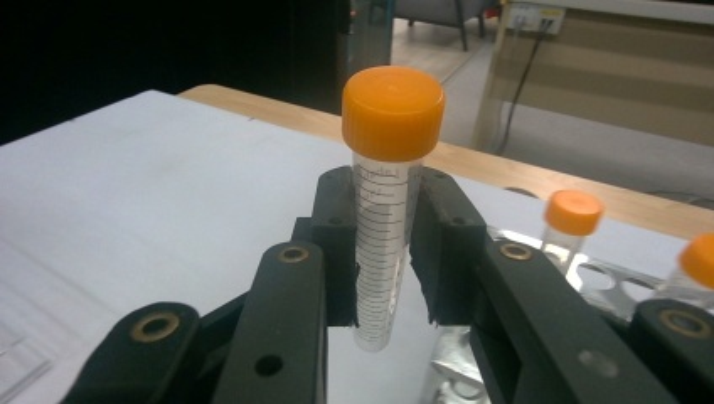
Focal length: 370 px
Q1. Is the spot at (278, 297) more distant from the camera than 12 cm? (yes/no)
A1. no

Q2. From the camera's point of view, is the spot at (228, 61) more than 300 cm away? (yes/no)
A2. no

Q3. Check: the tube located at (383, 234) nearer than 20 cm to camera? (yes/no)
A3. yes

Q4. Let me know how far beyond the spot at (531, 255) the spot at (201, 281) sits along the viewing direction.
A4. approximately 20.0 cm

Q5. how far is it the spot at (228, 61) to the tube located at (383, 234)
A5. approximately 144.9 cm

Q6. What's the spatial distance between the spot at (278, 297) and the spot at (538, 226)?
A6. approximately 32.6 cm

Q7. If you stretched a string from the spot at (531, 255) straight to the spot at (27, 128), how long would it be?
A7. approximately 116.0 cm

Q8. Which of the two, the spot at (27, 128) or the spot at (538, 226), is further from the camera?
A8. the spot at (27, 128)

